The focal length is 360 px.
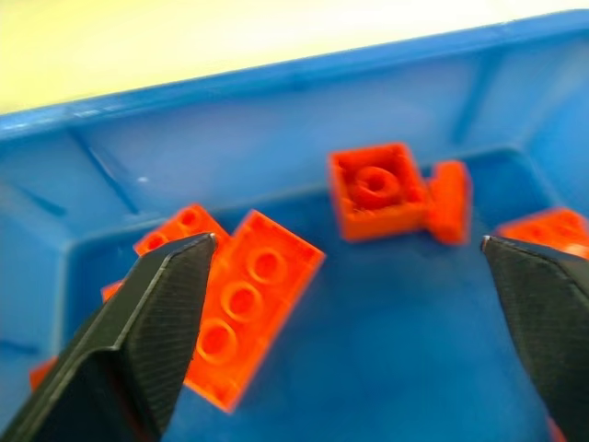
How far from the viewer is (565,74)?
0.133 metres

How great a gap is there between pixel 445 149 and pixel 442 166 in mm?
15

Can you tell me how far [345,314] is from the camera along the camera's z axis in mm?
136

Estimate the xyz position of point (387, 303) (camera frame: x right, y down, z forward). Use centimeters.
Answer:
(3.7, 3.1, 13.8)

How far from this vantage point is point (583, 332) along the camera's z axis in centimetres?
6.3

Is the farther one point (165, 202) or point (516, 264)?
point (165, 202)

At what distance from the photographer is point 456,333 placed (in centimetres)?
13.2

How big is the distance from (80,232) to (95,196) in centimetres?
2.1

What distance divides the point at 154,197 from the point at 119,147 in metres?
0.028

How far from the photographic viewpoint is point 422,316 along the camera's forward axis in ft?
0.444

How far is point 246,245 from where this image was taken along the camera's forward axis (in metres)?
0.140

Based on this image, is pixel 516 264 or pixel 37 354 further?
pixel 37 354

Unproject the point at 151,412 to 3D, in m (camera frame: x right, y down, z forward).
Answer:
(-0.024, 0.033, 0.063)

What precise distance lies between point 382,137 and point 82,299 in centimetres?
14.1

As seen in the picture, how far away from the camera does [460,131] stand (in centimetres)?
16.3

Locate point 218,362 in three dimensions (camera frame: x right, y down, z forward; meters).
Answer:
(-0.023, 0.047, 0.119)

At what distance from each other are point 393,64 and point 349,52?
0.055 ft

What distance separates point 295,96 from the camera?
0.408 ft

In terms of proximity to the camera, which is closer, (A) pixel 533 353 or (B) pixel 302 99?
(A) pixel 533 353

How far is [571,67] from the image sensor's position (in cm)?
13.0
